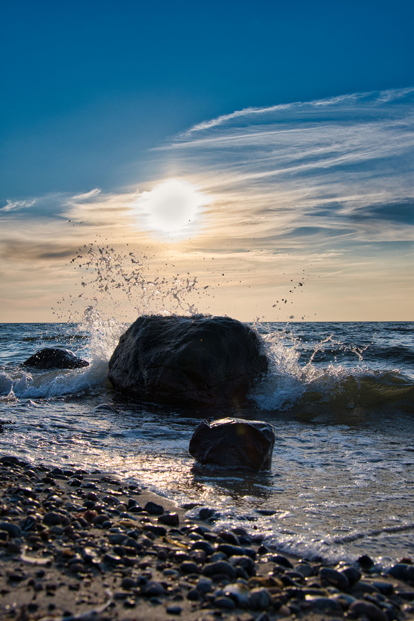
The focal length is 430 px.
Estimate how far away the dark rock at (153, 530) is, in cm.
263.3
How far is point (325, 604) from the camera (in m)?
1.947
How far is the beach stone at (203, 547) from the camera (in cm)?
240.8
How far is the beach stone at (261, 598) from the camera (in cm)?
193.7
